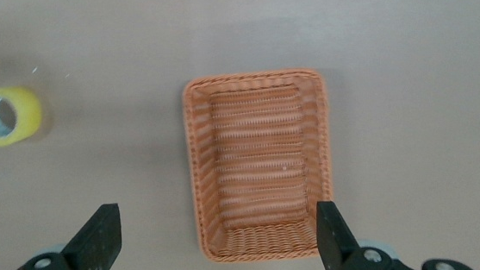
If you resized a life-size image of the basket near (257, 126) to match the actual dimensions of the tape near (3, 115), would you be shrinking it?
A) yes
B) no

A

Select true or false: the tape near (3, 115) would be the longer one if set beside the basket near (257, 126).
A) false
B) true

A

